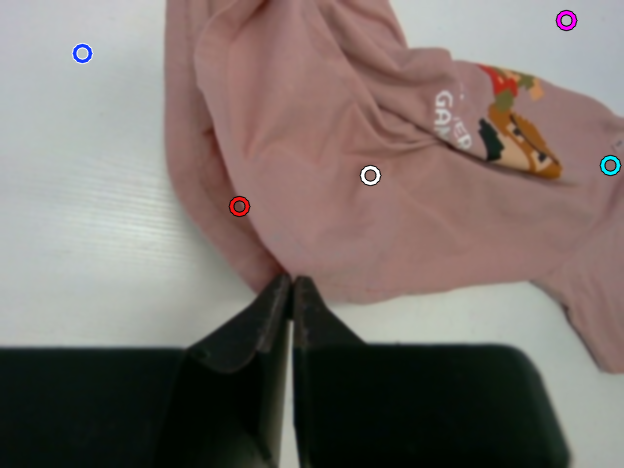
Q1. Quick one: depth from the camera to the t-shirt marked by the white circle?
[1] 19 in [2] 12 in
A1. 2

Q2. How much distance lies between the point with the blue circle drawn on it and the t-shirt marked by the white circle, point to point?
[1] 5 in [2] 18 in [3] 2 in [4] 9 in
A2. 4

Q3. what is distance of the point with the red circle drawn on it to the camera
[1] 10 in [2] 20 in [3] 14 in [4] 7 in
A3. 1

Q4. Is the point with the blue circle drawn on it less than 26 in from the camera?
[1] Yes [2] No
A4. 1

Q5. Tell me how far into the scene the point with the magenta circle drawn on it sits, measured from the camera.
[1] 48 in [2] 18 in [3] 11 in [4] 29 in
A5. 2

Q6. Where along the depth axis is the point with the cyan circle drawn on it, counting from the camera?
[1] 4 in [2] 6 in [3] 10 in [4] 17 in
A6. 4

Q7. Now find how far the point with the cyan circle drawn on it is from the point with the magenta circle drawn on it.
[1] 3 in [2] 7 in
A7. 2

